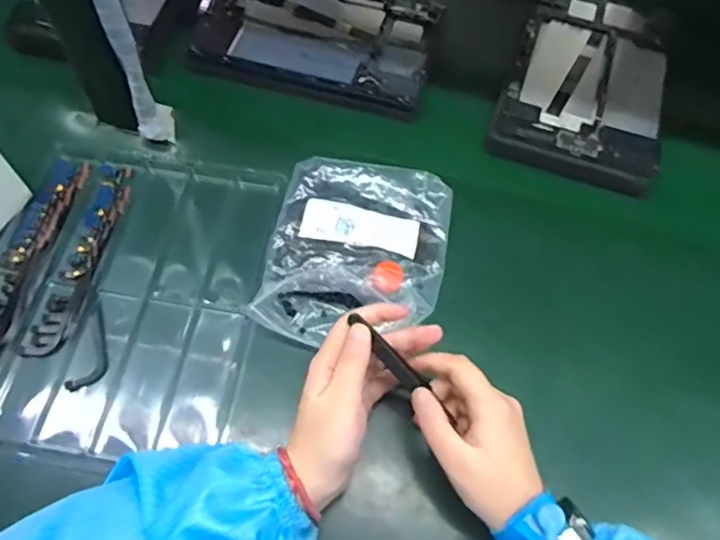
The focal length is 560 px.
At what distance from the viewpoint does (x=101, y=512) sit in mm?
326

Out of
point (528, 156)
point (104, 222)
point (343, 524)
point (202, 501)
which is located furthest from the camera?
point (528, 156)

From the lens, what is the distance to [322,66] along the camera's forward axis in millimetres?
566

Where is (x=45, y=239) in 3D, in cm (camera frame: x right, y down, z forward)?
(-26.5, -2.6, 47.0)

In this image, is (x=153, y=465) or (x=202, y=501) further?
(x=153, y=465)

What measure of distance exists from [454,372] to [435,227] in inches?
6.08

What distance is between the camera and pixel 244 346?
1.423 feet

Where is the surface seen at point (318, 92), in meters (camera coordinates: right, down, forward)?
(-0.043, -0.183, 0.580)

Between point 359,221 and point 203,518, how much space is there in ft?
0.851

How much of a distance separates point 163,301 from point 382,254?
0.181m

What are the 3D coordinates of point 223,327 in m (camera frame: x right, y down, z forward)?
(-0.107, 0.045, 0.439)

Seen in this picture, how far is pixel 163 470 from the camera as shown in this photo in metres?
0.344

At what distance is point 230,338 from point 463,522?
8.42 inches

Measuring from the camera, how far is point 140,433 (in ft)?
1.324

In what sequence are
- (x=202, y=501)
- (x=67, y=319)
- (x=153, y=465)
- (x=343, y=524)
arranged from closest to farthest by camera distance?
(x=202, y=501) → (x=153, y=465) → (x=343, y=524) → (x=67, y=319)

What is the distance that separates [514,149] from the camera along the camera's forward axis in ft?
1.750

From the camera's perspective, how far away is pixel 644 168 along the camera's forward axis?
1.696ft

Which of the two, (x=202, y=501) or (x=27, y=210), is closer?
(x=202, y=501)

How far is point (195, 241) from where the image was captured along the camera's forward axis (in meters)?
0.472

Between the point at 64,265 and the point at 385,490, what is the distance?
0.313 meters

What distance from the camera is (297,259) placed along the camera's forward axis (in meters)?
0.470

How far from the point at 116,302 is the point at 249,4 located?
1.179 feet

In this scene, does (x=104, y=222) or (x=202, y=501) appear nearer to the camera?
(x=202, y=501)
